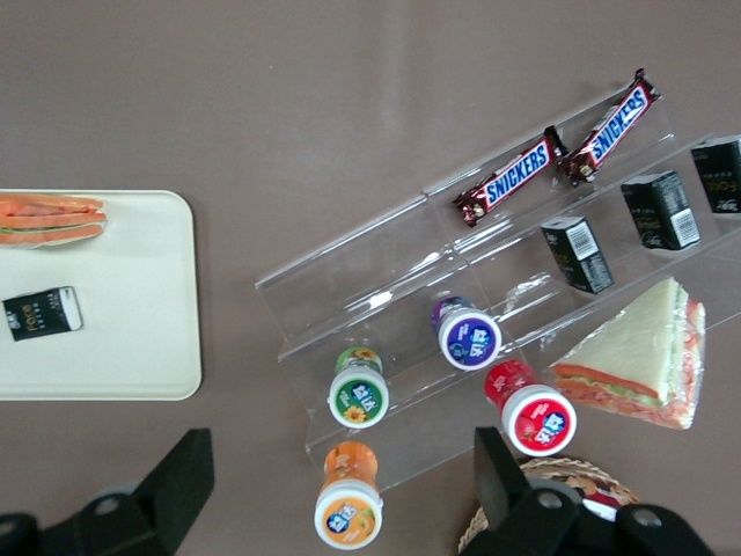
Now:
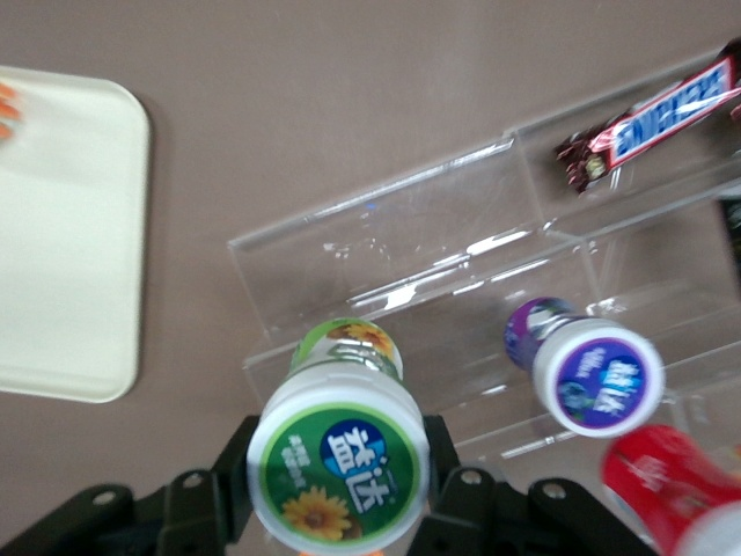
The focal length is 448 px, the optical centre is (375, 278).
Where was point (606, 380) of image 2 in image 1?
[473, 340]
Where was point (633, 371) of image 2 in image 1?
[485, 333]
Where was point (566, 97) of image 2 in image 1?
[459, 164]
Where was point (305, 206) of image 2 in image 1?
[300, 254]
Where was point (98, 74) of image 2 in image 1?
[155, 185]
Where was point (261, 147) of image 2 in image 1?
[267, 219]
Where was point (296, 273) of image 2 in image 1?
[301, 298]
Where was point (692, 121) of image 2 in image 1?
[531, 177]
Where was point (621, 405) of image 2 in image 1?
[482, 352]
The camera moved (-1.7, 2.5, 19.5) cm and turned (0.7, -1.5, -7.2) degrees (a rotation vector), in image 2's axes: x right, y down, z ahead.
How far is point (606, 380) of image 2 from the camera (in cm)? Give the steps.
Same point in image 1: (473, 340)
Lens distortion: small
With the camera's turn undone = (473, 340) rotated by (-0.7, 1.5, 7.2) degrees = (477, 359)
Shift in x = 477 - 606 = -129 px
Pixels from centre = 477 - 375 = 102 px
Depth = (focal length × move right - pixels from centre × move ahead) / shift = (448 × (-1.7) - 102 × 19.5) / (-129) = (-761.6 - 1989) / (-129) = -2750.6 / (-129) = 21.3 cm
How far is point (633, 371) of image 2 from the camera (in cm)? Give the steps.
Same point in image 1: (485, 333)
Lens distortion: small
With the camera's turn undone = (485, 333) rotated by (-0.7, 1.5, 7.2) degrees = (489, 353)
Shift in x = 489 - 633 = -144 px
Pixels from centre = 489 - 375 = 114 px
Depth = (focal length × move right - pixels from centre × move ahead) / shift = (448 × (-1.7) - 114 × 19.5) / (-144) = (-761.6 - 2223) / (-144) = -2984.6 / (-144) = 20.7 cm
